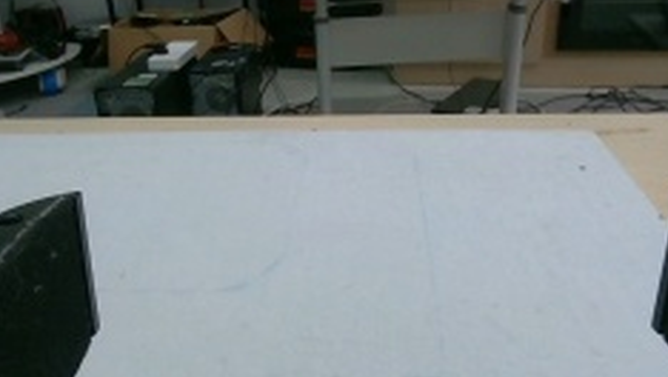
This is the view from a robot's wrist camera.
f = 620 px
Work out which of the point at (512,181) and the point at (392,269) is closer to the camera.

The point at (392,269)

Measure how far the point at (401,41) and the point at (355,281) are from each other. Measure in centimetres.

175.6 cm

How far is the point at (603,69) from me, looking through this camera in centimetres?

258.8 cm

